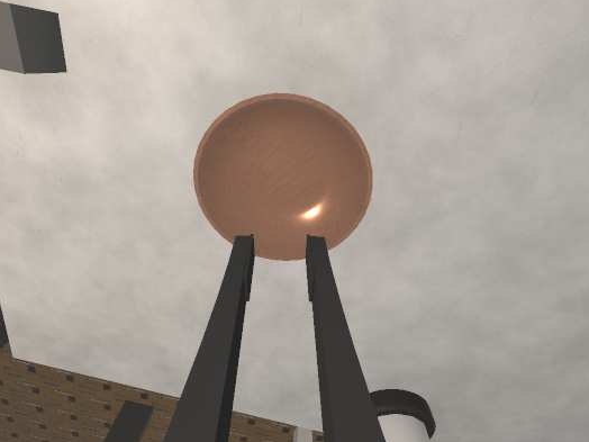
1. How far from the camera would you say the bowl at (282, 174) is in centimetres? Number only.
20.8
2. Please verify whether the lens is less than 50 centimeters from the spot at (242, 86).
Yes
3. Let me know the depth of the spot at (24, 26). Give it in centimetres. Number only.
14.7
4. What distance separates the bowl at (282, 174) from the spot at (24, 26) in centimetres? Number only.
17.2
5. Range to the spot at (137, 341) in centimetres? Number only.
31.8
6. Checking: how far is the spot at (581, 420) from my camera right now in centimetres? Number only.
34.5
